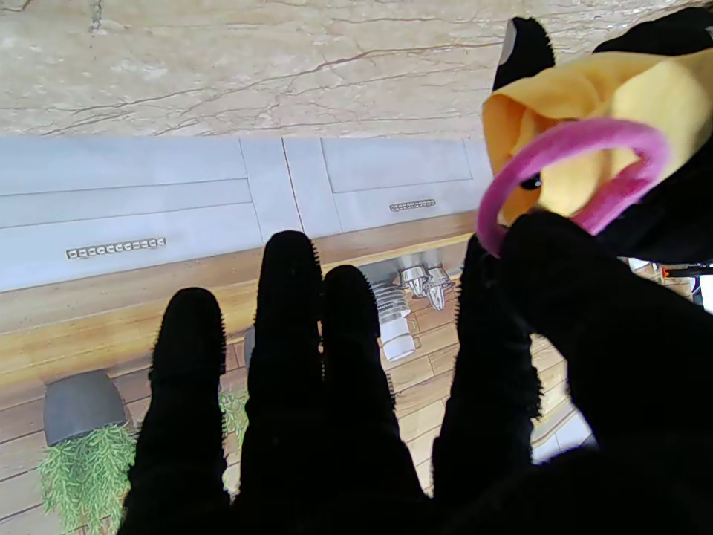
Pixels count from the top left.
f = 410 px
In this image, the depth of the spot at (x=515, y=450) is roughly 102 millimetres.
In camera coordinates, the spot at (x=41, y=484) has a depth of 318 millimetres.
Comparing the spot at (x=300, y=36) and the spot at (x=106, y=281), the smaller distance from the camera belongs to the spot at (x=300, y=36).
